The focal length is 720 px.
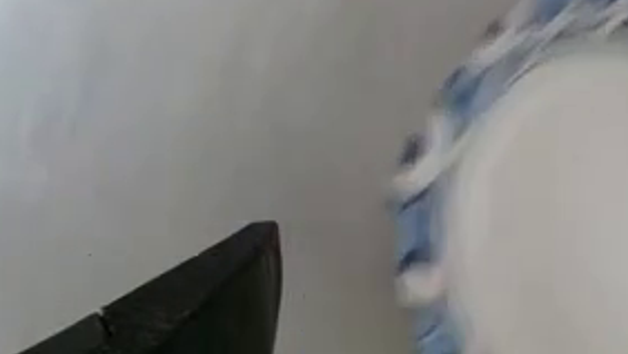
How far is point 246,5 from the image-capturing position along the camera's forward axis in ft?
0.71

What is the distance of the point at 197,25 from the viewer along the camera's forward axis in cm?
21.2

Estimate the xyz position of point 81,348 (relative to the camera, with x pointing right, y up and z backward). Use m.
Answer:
(-0.021, -0.016, -0.072)

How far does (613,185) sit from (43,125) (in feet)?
0.61

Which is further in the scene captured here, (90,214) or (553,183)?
(553,183)

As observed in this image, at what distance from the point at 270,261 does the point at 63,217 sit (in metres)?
0.12

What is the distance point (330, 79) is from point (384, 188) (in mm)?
39

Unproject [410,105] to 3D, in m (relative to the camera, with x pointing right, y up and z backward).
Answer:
(0.032, 0.023, -0.231)

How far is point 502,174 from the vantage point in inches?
9.43

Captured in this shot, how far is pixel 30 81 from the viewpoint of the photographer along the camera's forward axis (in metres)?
0.20

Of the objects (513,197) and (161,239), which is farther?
(513,197)

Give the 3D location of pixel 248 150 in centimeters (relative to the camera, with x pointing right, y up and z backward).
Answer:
(-1.8, 0.8, -21.8)

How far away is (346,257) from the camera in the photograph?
229mm

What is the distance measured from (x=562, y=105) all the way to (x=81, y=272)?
0.16 m

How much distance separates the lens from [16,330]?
205 mm

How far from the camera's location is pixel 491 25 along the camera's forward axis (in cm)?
23.7

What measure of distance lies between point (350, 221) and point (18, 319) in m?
0.09

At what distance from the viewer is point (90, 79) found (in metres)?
0.20

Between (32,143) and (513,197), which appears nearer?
(32,143)

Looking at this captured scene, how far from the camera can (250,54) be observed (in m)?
0.22
